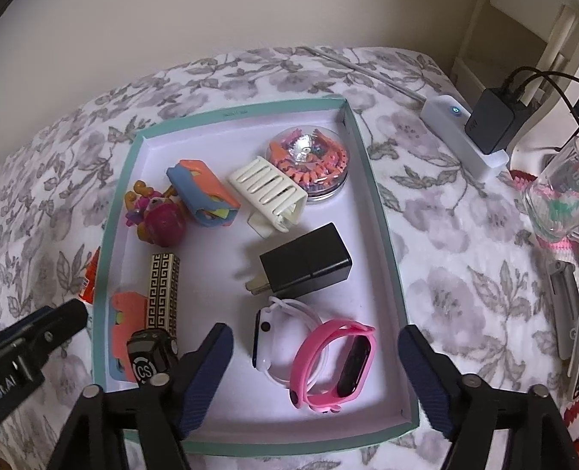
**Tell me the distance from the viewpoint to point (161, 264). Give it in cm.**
Point (161, 264) lies at roughly 19.0 centimeters from the camera.

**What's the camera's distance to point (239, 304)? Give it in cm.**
The distance from the camera to point (239, 304) is 18.8 centimeters.

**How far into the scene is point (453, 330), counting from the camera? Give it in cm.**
From the look of it, point (453, 330) is 16.7 centimeters from the camera.

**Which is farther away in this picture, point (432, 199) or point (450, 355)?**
Comparing point (450, 355) and point (432, 199), the more distant object is point (432, 199).

